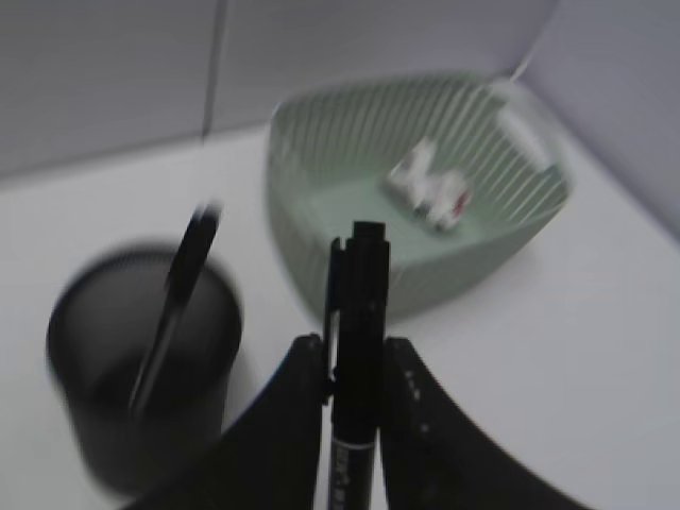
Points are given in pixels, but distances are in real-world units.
How far from point <410, 457> is point <397, 104>?
Answer: About 395 millimeters
Would point <238, 454> be more than 170 millimeters from the camera in this shot? Write 1 for yes and 0 for no.
Answer: 0
Give me the depth of point <410, 457>.
Answer: About 76 millimeters
So is point <657, 244> further from the camera than 370 millimeters, would you say? Write 1 for yes and 0 for no.
Answer: 1
Pick the nearer of point <621, 304> and point <11, 385>.
Answer: Point <11, 385>
In three-dimensional space, how far apart are point <11, 385> and point <640, 405>?
Answer: About 430 millimeters
What is the Euclidean distance between point <621, 304> and point <657, 244>?
Answer: About 107 millimeters
